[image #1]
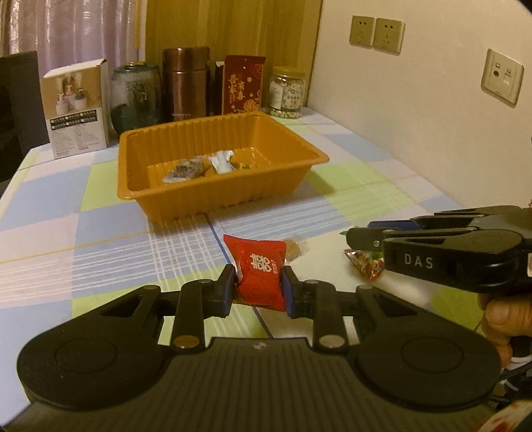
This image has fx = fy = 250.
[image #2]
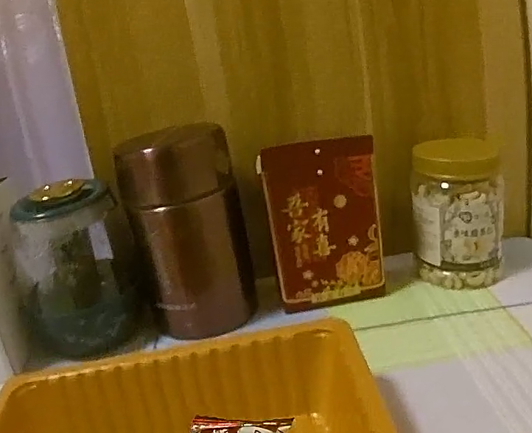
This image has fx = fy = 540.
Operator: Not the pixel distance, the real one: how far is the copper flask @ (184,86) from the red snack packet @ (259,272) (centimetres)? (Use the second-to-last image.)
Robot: The distance is about 49.0 centimetres.
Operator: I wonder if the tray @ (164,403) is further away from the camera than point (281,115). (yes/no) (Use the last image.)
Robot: no
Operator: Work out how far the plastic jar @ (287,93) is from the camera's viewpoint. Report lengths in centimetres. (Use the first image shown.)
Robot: 60.9 centimetres.
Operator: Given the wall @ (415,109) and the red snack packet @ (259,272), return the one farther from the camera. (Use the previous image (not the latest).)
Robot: It's the wall.
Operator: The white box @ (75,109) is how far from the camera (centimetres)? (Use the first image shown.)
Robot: Depth: 36.2 centimetres.
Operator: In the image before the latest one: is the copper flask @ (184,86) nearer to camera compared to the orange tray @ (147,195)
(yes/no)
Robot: no
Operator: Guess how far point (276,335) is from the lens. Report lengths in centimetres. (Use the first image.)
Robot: Close to 19.9 centimetres.
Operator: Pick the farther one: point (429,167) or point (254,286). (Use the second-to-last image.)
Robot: Point (429,167), it's more distant.
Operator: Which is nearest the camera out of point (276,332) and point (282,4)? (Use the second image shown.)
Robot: Point (276,332), it seems.
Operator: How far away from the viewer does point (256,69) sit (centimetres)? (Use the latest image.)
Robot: About 56.8 centimetres from the camera.
